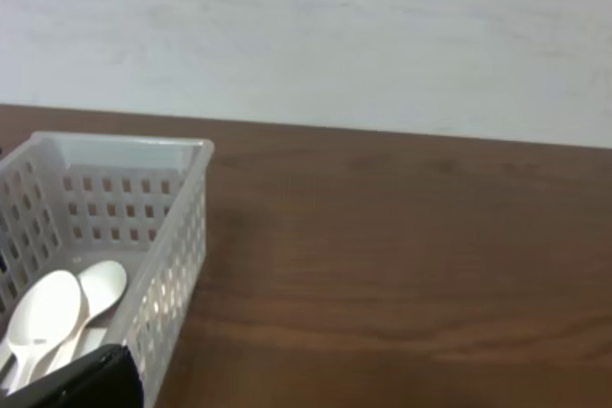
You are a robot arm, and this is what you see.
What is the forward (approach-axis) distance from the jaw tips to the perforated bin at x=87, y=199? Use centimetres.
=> Estimated 25.8 cm.
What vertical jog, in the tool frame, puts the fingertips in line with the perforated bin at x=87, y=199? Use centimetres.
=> Go 8.2 cm down.
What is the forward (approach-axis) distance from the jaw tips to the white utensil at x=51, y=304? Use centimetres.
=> Estimated 18.2 cm.
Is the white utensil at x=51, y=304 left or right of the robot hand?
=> Left, no doubt.
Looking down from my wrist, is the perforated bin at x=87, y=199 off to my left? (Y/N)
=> Y.
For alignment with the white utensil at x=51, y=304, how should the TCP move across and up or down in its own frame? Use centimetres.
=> The gripper should go 19.4 cm left and 11.7 cm down.
